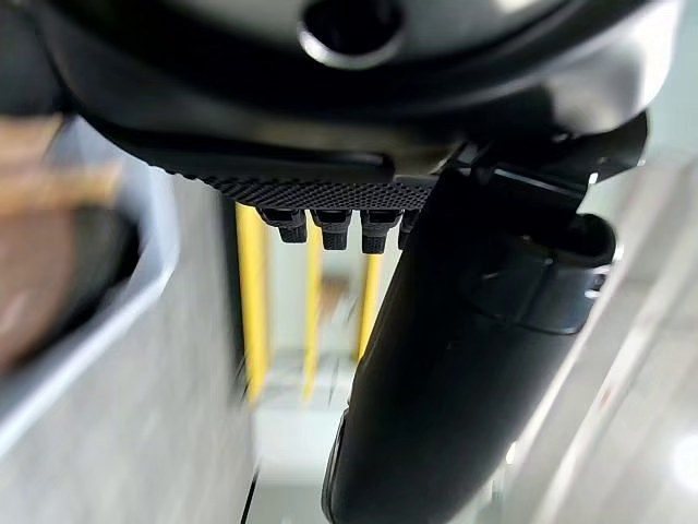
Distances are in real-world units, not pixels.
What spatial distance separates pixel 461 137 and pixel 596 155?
25 millimetres

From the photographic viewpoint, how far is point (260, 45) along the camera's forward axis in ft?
0.165

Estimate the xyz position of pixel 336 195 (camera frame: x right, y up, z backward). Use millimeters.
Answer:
(-9, 24, -98)

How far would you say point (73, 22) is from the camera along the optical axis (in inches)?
1.72

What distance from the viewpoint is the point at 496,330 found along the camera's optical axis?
67 millimetres

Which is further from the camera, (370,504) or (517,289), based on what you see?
(370,504)

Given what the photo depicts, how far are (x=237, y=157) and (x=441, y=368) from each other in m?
0.062

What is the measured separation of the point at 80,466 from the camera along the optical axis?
952 mm

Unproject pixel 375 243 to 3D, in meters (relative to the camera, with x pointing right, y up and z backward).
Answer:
(0.005, 0.017, -0.169)

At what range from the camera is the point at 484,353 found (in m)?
0.069

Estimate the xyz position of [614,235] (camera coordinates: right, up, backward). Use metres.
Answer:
(0.048, 0.008, -0.063)

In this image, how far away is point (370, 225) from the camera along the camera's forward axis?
6.01 inches

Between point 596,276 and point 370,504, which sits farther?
point 370,504

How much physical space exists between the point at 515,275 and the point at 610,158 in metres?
0.027

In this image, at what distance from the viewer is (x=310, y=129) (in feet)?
0.203

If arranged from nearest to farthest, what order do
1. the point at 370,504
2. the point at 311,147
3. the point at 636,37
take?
1. the point at 636,37
2. the point at 311,147
3. the point at 370,504

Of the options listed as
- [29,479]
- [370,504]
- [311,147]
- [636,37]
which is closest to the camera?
[636,37]

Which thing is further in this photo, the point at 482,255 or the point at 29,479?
the point at 29,479

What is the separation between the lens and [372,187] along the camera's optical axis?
8.6cm

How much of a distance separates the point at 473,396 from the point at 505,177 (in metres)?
0.047

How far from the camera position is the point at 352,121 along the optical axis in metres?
0.060

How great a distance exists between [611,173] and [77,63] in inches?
3.61
